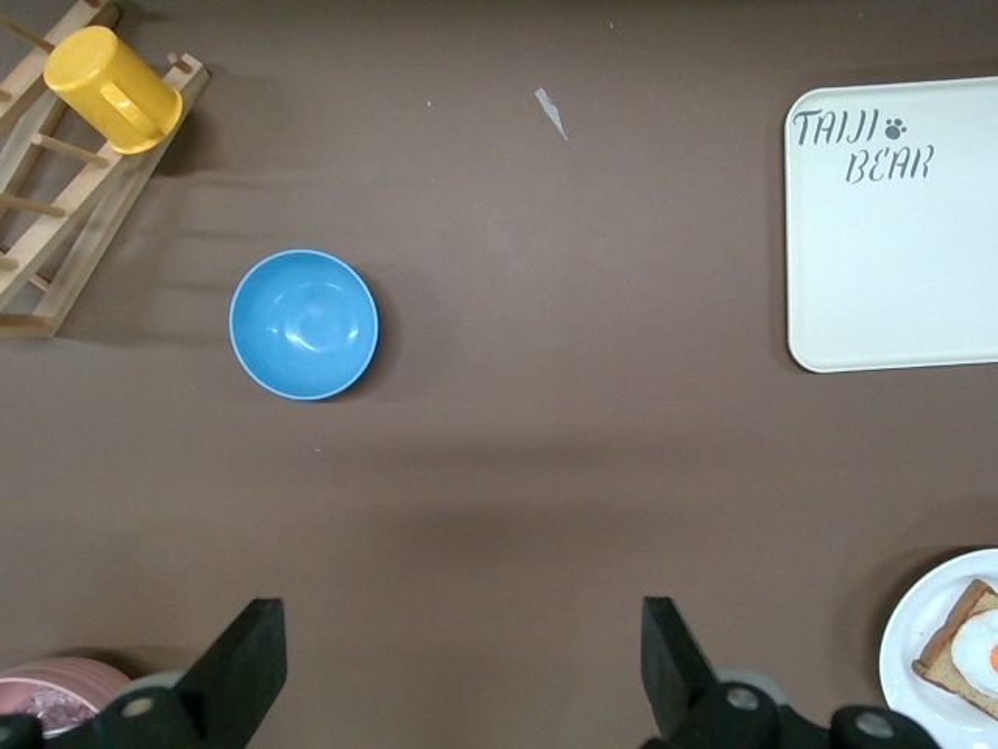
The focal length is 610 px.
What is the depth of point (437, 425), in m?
0.601
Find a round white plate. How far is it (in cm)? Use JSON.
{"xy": [951, 576], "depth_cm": 58.8}
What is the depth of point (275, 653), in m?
0.145
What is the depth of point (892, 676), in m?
0.590
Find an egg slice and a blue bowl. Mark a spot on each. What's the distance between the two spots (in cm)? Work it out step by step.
Egg slice: at (975, 643), depth ~ 58.8 cm
Blue bowl: at (303, 315), depth ~ 58.0 cm
Difference across the image ~ 72.9 cm
Depth difference = 58.8 - 58.0 = 0.8 cm
Total distance = sqrt(difference across the image**2 + depth difference**2) = sqrt(72.9**2 + 0.8**2) = 72.9 cm
